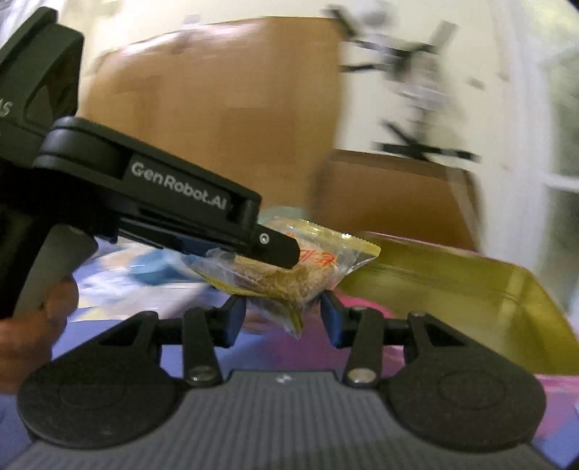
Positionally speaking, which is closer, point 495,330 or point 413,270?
point 495,330

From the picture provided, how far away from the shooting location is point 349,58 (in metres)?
0.475

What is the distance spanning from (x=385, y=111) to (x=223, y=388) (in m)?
0.565

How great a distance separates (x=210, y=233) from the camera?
89 mm

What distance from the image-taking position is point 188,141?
0.592m

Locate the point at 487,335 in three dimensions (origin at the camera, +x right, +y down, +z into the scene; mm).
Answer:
(271, 138, 259)

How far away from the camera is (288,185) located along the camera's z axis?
565 millimetres

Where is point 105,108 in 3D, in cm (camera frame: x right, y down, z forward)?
(-53.0, -36.5, 61.3)

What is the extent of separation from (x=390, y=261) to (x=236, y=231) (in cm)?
42.2

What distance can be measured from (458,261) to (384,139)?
28.2 cm

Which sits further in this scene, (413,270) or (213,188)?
(413,270)

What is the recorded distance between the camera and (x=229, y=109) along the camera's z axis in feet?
1.809

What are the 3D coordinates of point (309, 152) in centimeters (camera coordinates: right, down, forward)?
(5.4, -16.1, 53.8)

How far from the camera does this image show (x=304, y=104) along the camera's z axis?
1.687 feet

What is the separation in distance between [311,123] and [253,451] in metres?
0.556

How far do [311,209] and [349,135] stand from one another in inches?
6.78

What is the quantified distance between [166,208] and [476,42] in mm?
727

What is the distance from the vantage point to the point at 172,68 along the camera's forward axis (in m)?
0.552

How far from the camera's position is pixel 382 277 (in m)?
0.434

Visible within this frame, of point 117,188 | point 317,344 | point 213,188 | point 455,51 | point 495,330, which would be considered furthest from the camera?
point 455,51

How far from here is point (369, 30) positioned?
0.376 m

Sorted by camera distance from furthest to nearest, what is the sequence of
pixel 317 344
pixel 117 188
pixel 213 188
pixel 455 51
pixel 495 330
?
1. pixel 455 51
2. pixel 495 330
3. pixel 317 344
4. pixel 213 188
5. pixel 117 188
